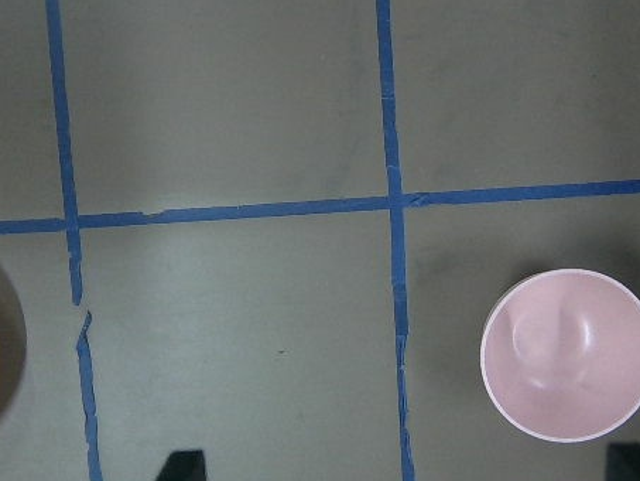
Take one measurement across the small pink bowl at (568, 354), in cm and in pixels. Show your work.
True span ≈ 12.3 cm
Opposite edges: (569, 269), (569, 442)
Apparent span = 442 - 269 = 173 px
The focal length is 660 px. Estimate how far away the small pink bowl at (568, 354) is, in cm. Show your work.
Depth = focal length * true span / apparent span = 660 * 12.3 / 173 = 46.9 cm
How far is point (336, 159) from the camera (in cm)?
48.9
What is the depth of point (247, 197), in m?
0.49
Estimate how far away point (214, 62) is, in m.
0.48
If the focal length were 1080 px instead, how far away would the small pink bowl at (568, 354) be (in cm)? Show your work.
Depth = focal length * true span / apparent span = 1080 * 12.3 / 173 = 76.8 cm
